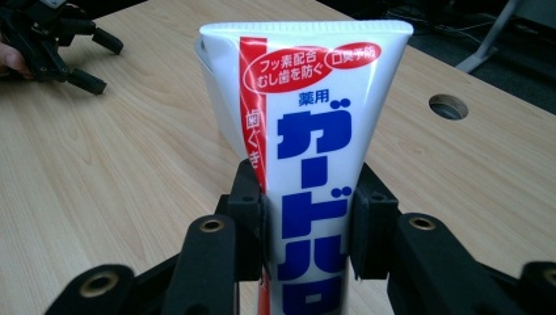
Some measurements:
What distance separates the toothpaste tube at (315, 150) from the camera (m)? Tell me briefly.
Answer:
About 0.076 meters.
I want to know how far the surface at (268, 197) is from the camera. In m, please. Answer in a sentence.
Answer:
The surface at (268, 197) sits about 0.079 meters away.
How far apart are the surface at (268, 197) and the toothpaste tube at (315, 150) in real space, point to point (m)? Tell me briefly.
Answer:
Straight line: 0.018 meters.
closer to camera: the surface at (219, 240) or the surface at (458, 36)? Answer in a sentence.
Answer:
It looks like the surface at (219, 240) is nearer.
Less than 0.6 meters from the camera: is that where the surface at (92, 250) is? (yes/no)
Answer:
yes
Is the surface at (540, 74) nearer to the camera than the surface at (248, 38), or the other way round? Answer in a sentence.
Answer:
I'd say the surface at (248, 38).
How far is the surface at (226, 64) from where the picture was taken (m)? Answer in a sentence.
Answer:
It's roughly 0.073 meters from the lens.
